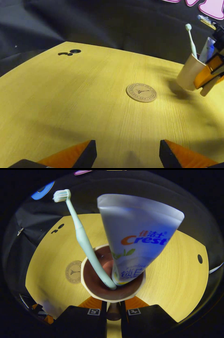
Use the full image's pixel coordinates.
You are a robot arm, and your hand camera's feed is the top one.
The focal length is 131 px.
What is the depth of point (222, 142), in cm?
23.7
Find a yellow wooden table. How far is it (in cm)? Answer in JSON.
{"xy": [64, 111], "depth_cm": 25.6}
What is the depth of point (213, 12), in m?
0.422
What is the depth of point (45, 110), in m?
0.239
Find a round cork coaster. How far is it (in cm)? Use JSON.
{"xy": [141, 92], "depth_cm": 37.4}
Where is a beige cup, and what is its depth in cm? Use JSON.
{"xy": [189, 72], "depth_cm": 33.7}
